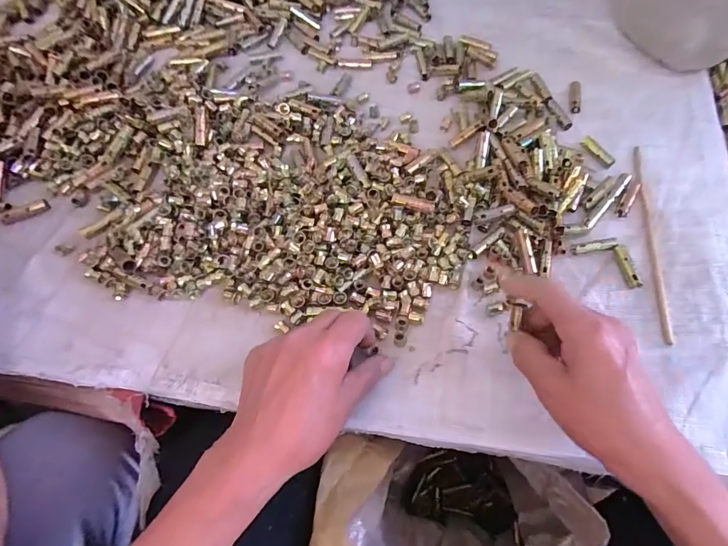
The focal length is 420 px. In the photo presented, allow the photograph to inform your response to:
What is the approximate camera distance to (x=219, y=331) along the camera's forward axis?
0.38 m

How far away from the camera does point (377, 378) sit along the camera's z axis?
321mm

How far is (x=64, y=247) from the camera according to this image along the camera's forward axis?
41.6 cm

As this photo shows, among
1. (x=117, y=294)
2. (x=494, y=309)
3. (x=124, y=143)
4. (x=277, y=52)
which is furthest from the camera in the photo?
(x=277, y=52)

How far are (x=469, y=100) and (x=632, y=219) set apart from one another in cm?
22.5

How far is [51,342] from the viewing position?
1.242 ft

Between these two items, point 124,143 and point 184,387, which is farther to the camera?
point 124,143

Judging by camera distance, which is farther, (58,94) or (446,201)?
(58,94)

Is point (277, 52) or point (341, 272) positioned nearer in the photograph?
point (341, 272)

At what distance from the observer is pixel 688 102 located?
1.450ft

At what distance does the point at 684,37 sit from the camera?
0.44 metres

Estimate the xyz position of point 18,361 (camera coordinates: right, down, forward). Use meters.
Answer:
(-0.278, 0.073, 0.372)

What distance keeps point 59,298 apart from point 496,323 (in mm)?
385

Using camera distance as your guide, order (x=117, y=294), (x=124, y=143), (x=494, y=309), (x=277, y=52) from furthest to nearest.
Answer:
(x=277, y=52)
(x=124, y=143)
(x=117, y=294)
(x=494, y=309)

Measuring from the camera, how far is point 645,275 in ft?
1.14

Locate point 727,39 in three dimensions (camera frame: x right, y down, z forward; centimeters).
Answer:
(41.1, -26.4, 42.8)

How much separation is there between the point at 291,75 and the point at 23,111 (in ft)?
0.94

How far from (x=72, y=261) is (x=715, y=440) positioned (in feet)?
1.81

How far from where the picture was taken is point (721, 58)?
44.3cm

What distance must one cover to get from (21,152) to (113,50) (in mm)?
166

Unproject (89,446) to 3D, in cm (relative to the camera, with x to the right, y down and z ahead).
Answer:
(-22.2, 14.3, 36.8)

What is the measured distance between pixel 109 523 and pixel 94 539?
1.3cm

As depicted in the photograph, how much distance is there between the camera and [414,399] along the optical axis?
12.79 inches
